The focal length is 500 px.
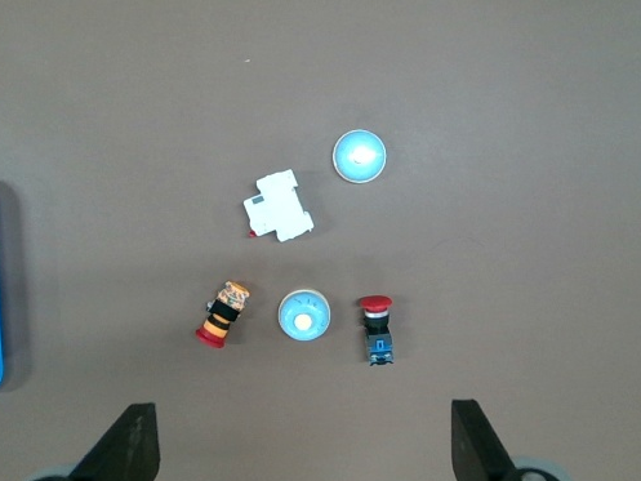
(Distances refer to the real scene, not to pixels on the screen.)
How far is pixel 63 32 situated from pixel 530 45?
0.566 metres

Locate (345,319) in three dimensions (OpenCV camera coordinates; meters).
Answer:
(0.031, 0.098, 0.629)

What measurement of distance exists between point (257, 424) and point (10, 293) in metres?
0.347

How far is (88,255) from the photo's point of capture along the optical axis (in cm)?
62.3

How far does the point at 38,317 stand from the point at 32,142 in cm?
21.6

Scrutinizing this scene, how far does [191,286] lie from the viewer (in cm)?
62.6

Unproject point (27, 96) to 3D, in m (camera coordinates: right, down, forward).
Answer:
(-0.353, -0.175, 0.605)

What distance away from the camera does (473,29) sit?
59.4 centimetres

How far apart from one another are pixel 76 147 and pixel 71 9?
164 mm

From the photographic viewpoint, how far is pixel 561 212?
2.013 feet

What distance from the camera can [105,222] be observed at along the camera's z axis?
0.619m

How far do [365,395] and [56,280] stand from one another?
16.21 inches

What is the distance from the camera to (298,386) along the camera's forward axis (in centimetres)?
63.7

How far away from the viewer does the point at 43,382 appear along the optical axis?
63.8 centimetres

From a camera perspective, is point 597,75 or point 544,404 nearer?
point 597,75

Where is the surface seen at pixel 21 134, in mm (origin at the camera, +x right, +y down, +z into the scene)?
(-362, -128, 609)

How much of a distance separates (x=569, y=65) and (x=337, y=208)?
1.105 ft

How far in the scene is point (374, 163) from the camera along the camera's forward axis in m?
0.576

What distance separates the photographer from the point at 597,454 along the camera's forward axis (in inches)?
25.29

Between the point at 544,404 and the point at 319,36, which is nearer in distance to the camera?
the point at 319,36
